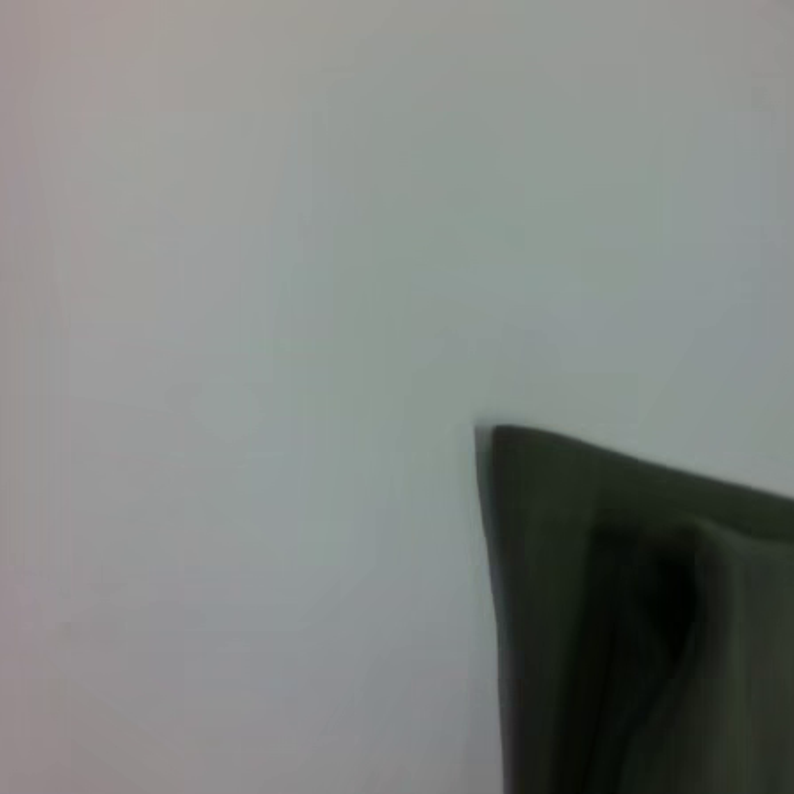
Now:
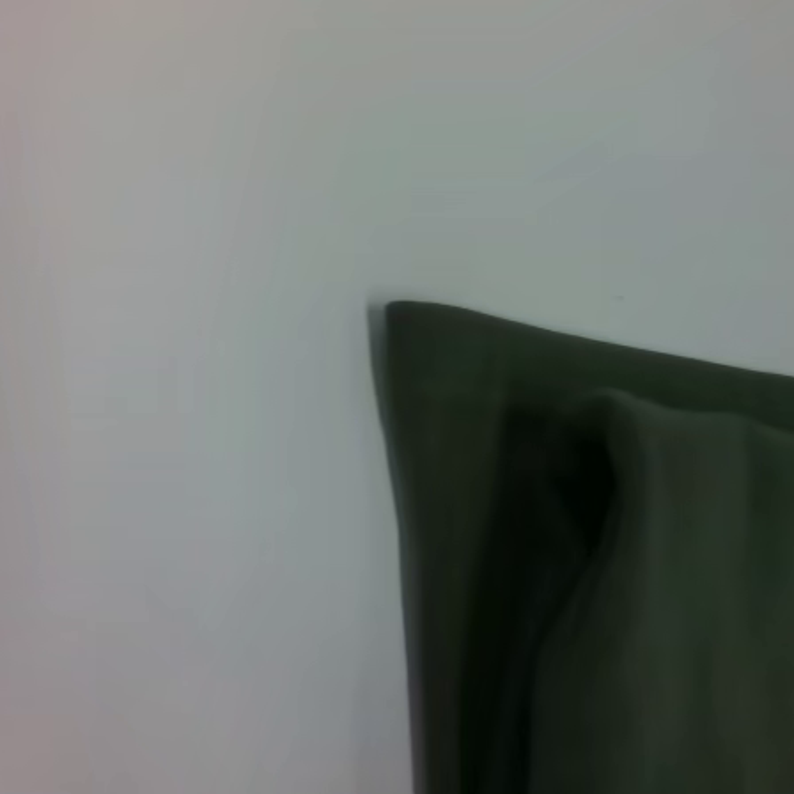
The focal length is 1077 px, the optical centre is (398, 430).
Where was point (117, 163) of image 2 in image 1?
[267, 289]
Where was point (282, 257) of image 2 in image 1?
[399, 378]
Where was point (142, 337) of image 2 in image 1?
[280, 443]
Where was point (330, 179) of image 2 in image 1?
[442, 311]
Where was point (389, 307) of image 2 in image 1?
[495, 430]
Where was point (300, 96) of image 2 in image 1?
[419, 236]
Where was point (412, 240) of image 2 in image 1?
[509, 368]
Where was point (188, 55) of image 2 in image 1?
[329, 198]
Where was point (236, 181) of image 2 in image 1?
[363, 309]
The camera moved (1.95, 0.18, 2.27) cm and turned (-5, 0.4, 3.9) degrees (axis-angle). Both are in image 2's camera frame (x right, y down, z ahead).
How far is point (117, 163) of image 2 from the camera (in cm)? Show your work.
In image 1: (267, 289)
Lens distortion: small
With the camera's turn undone = (267, 289) rotated by (5, -0.4, -3.9) degrees = (245, 202)
Parallax in x = 245 − 117 = 128 px
Pixels from centre = 245 − 398 = -153 px
Depth = (focal length × move right − pixels from centre × move ahead) ÷ parallax = (1077 × 1.95 − (-153) × 2.27) ÷ 128 = (2100.15 − (-347.31)) ÷ 128 = 2447.46 ÷ 128 = 19.1 cm
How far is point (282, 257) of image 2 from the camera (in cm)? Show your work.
In image 1: (399, 378)
Lens distortion: small
With the camera's turn undone = (399, 378) rotated by (5, -0.4, -3.9) degrees = (385, 284)
Parallax in x = 385 − 282 = 103 px
Pixels from centre = 385 − 398 = -13 px
Depth = (focal length × move right − pixels from centre × move ahead) ÷ parallax = (1077 × 1.95 − (-13) × 2.27) ÷ 103 = (2100.15 − (-29.51)) ÷ 103 = 2129.66 ÷ 103 = 20.7 cm
